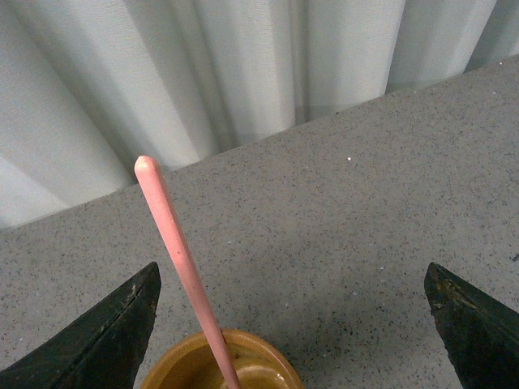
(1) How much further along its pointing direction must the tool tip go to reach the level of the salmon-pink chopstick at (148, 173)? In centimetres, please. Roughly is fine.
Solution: ~3 centimetres
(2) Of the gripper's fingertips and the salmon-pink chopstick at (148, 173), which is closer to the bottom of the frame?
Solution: The gripper's fingertips
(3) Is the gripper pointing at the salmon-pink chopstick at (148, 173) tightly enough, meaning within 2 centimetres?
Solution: No
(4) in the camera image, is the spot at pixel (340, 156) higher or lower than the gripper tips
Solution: Higher
